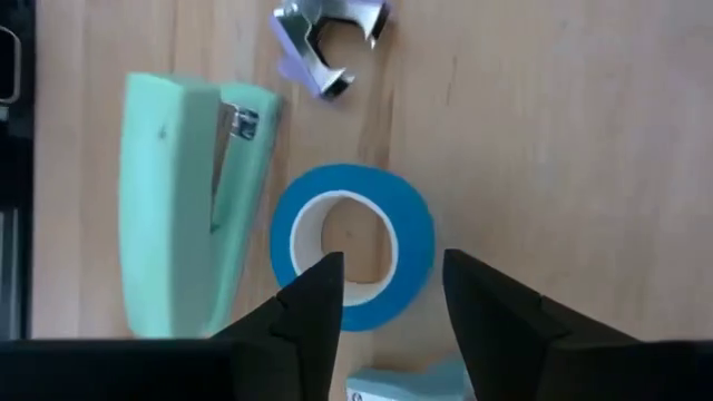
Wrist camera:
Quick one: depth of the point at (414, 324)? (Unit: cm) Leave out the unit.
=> 15.0
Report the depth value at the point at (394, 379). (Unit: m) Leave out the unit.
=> 0.139
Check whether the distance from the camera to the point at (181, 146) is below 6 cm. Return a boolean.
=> False
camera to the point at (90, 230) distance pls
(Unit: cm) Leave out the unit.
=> 21.3
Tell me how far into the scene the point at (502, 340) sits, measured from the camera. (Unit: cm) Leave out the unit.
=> 7.1
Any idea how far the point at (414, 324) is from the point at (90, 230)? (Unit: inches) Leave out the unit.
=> 7.7
